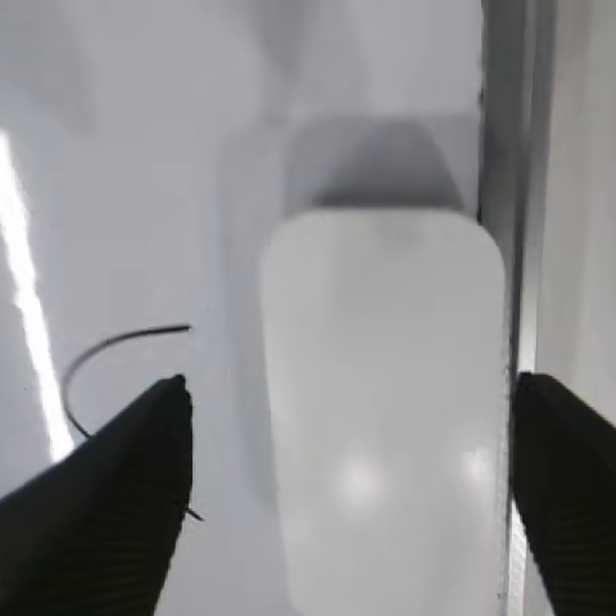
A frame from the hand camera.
| side offset the white rounded oblong plastic eraser (inches; positive means right) | 0.3 |
| the white rounded oblong plastic eraser distance to camera (inches) | 6.0 |
